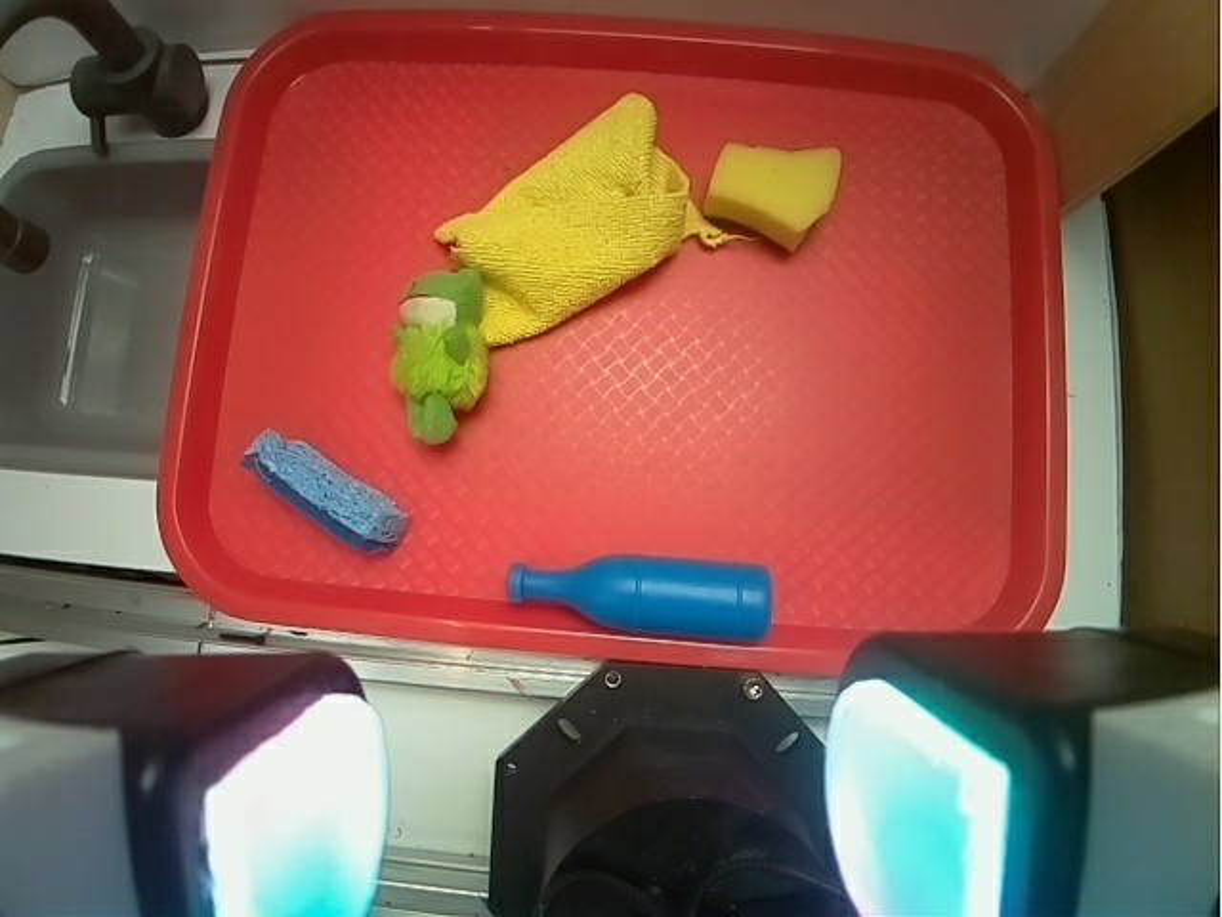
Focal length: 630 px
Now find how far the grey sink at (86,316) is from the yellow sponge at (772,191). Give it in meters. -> 0.357 m
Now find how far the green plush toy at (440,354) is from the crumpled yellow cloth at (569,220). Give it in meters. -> 0.086 m
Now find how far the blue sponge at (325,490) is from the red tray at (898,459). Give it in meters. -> 0.264 m
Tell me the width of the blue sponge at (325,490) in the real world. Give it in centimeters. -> 2.6 cm
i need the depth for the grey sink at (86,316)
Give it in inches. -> 12.6 in
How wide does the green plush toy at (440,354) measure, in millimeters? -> 41 mm
